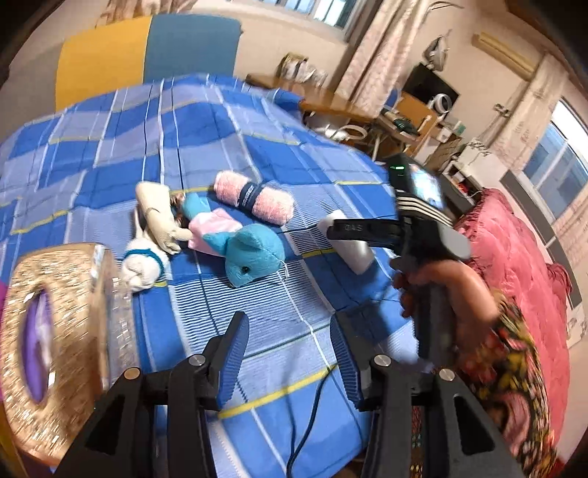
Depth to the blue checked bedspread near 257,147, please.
42.9cm
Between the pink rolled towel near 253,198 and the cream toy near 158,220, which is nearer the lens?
the cream toy
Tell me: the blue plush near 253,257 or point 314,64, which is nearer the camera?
the blue plush near 253,257
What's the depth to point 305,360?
22.6cm
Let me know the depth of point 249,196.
31.5cm
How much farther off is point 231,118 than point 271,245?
20.4cm
